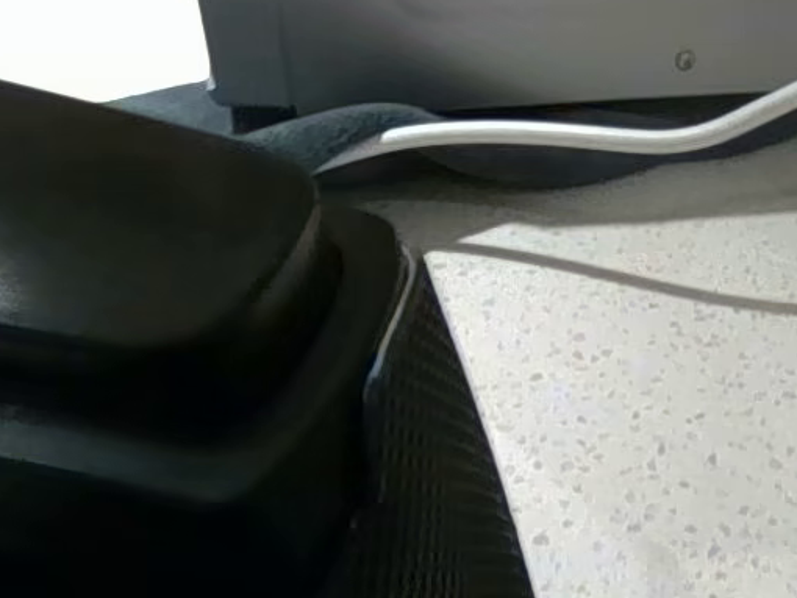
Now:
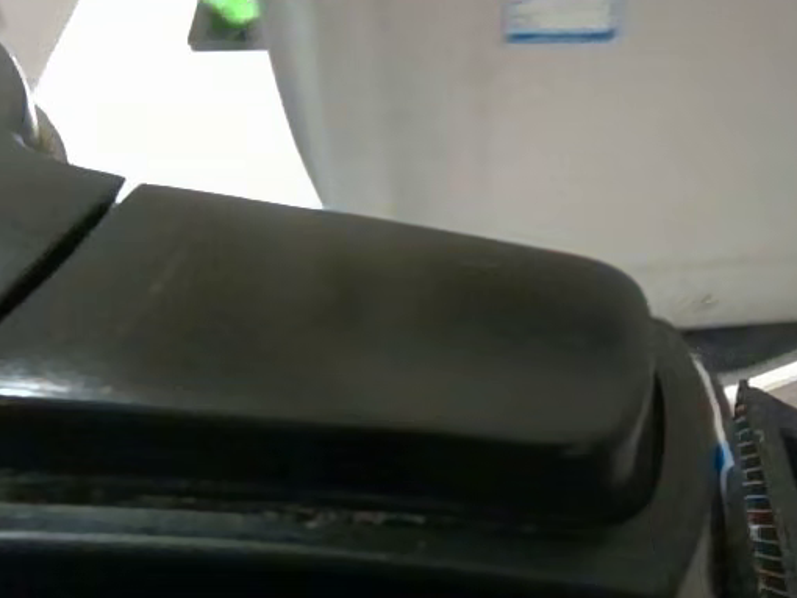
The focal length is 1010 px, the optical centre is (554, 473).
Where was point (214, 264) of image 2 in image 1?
on the gripper
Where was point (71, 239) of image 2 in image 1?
on the gripper
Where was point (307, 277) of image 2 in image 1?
on the gripper
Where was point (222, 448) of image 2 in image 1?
on the gripper
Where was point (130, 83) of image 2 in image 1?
out of view
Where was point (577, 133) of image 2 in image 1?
out of view
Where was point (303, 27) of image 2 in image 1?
out of view
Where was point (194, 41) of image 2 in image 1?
out of view
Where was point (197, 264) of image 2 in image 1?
on the gripper
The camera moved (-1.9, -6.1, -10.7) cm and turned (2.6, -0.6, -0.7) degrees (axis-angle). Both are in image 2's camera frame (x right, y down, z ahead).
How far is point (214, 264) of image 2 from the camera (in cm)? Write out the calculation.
Match in image 1: it moves with the camera, so can't triangulate
Depth ≈ 7.3 cm
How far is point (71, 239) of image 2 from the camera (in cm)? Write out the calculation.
Match in image 1: it moves with the camera, so can't triangulate
Depth ≈ 7.2 cm
